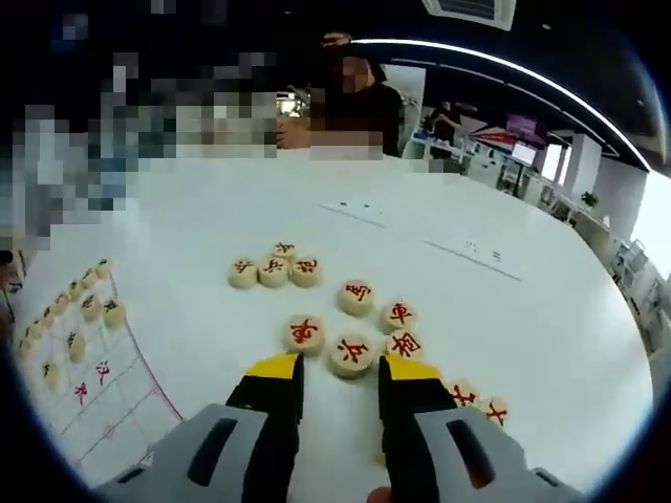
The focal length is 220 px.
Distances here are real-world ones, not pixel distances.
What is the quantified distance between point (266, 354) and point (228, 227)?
17.7 cm

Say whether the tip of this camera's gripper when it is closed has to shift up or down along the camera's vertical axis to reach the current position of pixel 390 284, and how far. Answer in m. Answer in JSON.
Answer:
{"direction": "up", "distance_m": 0.028}

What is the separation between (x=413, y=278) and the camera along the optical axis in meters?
0.195

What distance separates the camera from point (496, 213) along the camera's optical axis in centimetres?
39.1

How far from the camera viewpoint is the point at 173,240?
211 millimetres

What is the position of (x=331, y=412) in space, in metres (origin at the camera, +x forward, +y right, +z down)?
(0.096, -0.005, 0.085)

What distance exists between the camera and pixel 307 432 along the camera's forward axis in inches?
3.32

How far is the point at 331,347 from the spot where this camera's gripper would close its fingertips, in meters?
0.018

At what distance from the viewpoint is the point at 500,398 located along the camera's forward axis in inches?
3.36

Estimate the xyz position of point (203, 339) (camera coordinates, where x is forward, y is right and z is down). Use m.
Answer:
(0.121, -0.093, 0.058)

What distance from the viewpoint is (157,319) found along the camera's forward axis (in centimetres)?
12.3

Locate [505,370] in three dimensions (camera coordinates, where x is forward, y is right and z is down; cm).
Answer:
(11.2, 12.2, 8.7)

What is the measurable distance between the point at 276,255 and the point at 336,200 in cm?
17.3

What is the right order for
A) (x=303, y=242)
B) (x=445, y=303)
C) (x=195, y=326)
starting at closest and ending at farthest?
(x=195, y=326) < (x=445, y=303) < (x=303, y=242)

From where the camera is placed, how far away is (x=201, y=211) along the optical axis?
0.279 metres

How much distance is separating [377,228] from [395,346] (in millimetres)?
170

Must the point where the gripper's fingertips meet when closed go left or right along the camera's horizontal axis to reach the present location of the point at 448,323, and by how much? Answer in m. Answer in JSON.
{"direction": "right", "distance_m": 0.073}

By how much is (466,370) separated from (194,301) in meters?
0.208

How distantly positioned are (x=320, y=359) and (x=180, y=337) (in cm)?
10.0

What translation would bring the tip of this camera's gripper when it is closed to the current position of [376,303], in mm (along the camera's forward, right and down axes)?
(39, 17, -17)

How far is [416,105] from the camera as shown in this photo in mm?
2962

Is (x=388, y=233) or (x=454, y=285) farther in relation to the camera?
(x=388, y=233)

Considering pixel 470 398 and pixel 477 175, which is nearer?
pixel 470 398

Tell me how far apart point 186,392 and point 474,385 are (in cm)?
18.1

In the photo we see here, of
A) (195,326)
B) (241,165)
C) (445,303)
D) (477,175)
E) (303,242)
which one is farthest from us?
(477,175)

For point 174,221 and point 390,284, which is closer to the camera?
point 390,284

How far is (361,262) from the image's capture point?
209mm
